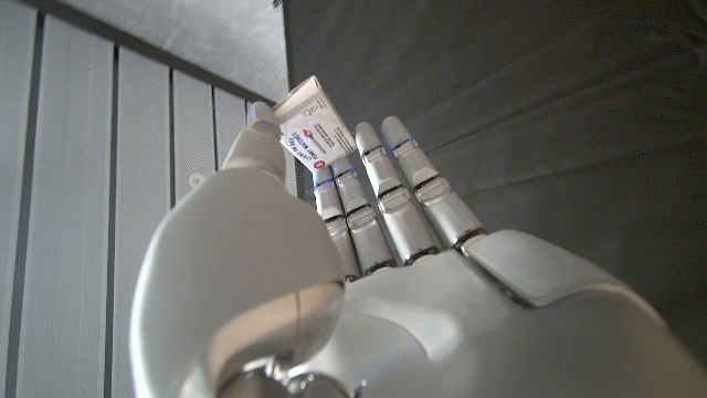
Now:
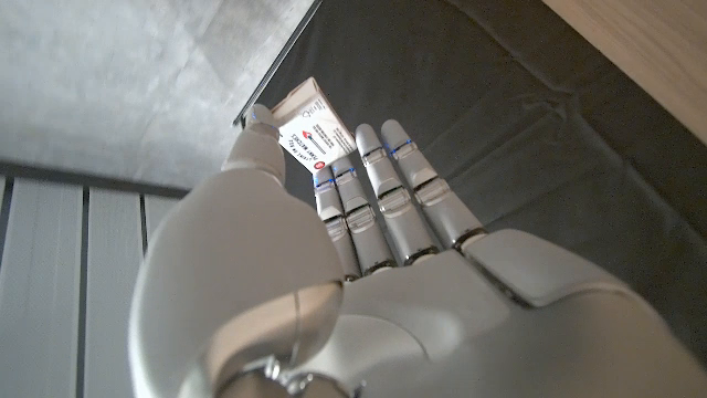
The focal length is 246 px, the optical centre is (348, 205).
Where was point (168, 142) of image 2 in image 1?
[201, 11]
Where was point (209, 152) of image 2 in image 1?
[243, 35]
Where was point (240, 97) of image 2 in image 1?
out of view
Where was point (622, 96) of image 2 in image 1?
out of view
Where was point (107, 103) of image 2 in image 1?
out of view
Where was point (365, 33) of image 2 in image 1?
out of view
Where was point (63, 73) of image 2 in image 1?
out of view
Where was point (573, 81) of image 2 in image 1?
out of view
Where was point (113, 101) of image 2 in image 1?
out of view
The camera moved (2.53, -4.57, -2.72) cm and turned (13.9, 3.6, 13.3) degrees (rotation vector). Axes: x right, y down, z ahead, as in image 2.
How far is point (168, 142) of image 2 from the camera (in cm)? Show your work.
Same point in image 1: (201, 11)
Lens distortion: small, but non-square pixels can throw off triangulation
Depth by eye ≈ 113.8 cm
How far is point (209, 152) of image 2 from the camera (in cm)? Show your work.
Same point in image 1: (243, 35)
Lens distortion: small, but non-square pixels can throw off triangulation
Depth by eye ≈ 124.5 cm
